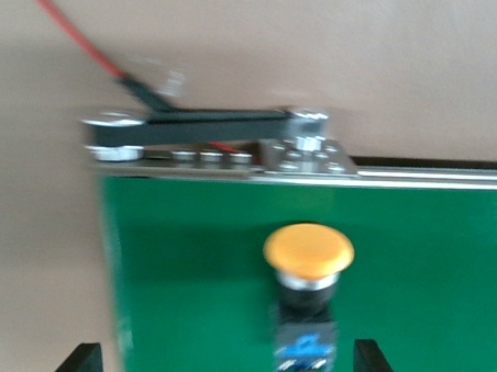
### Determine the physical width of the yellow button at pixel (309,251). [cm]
3.0 centimeters.

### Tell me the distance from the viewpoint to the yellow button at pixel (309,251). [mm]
212 millimeters.

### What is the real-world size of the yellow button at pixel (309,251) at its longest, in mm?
43 millimeters.

